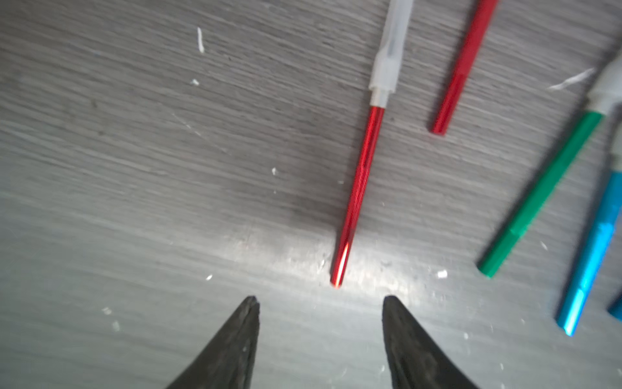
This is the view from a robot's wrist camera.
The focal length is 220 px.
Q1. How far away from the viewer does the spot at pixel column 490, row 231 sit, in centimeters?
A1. It's 12.4 cm away.

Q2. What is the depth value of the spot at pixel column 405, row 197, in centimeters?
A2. 11.9 cm, roughly.

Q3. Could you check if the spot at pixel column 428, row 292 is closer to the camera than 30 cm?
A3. yes

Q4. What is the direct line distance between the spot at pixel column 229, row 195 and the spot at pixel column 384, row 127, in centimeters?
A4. They're about 8.8 cm apart.

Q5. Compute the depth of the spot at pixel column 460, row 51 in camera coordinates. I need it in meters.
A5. I'd estimate 0.105 m.

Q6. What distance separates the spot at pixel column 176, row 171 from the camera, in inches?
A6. Looks like 4.5 in.

